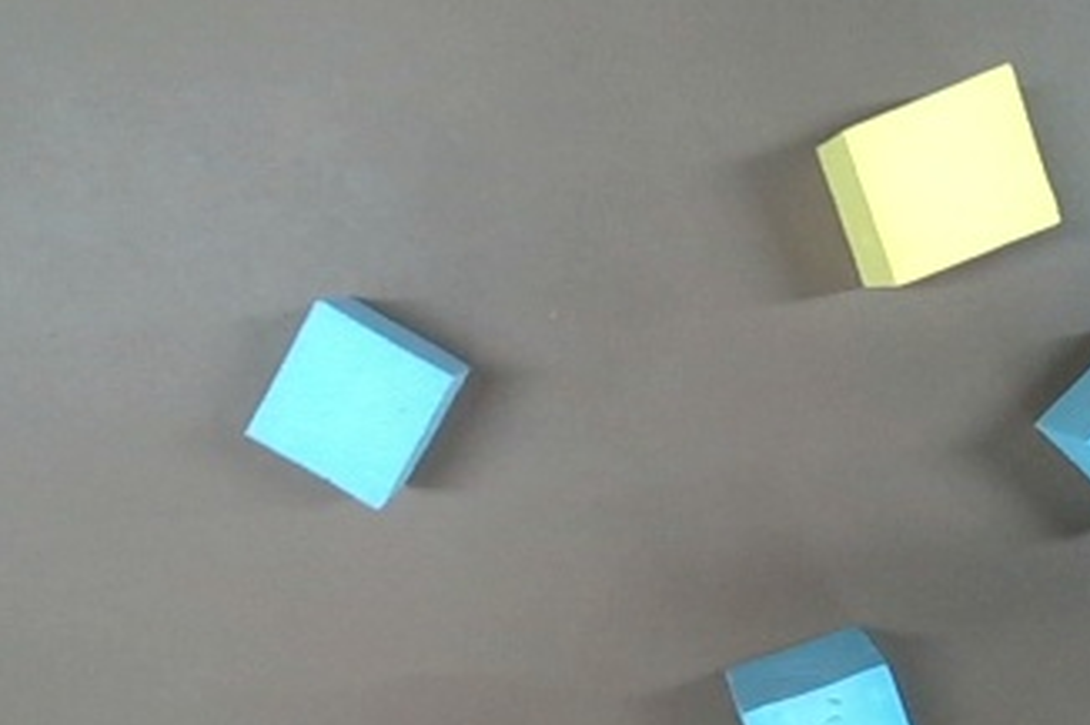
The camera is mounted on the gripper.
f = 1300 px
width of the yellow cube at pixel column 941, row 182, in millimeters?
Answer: 71 mm
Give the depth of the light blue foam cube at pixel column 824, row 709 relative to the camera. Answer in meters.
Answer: 0.507 m
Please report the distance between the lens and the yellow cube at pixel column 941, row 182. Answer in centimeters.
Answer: 46.4 cm
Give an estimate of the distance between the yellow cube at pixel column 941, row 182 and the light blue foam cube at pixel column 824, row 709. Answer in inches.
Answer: 8.0 in
